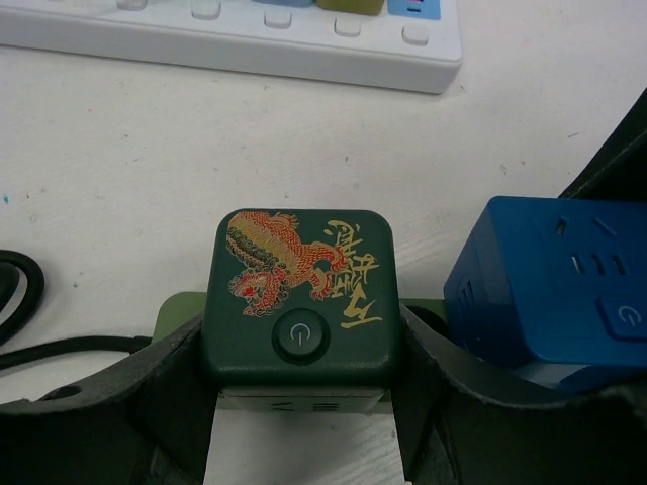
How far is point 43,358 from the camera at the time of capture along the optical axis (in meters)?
0.18

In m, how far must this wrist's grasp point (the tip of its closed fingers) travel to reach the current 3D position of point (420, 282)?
0.09

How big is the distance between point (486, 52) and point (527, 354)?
0.25 metres

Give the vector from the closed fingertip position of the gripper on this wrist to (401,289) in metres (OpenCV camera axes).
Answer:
(0.047, -0.001, 0.067)

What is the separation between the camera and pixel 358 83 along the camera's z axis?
0.836ft

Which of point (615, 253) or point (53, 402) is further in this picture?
point (615, 253)

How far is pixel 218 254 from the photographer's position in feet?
0.39

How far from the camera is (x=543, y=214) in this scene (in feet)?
0.42

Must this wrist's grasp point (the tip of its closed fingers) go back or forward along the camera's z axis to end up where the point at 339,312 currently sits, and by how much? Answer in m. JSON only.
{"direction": "back", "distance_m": 0.037}

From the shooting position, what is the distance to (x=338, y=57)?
235mm

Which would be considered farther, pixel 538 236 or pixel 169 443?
pixel 538 236

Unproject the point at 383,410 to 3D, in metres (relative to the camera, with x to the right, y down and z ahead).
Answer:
(0.026, 0.080, 0.190)

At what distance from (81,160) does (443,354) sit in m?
0.22

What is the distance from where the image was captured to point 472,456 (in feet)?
0.21

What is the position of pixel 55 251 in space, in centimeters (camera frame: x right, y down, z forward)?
(-14.2, 0.3, 20.1)

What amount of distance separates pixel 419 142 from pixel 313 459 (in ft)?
0.62

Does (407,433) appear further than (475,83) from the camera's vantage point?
No

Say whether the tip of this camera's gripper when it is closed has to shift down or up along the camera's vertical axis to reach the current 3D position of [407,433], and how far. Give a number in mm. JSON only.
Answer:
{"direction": "down", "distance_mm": 30}

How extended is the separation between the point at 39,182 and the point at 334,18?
0.19m

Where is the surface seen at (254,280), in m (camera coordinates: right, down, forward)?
(-0.022, 0.010, 0.115)

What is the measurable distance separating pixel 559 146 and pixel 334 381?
9.48 inches

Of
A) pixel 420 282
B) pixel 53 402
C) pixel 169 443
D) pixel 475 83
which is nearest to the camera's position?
pixel 53 402

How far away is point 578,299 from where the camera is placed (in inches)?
4.39

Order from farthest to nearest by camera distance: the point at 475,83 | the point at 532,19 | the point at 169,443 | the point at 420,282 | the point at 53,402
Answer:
the point at 532,19
the point at 475,83
the point at 420,282
the point at 169,443
the point at 53,402

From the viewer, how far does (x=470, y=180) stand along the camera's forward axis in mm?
244

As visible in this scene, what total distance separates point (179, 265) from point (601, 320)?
0.600 ft

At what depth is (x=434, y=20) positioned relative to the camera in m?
0.24
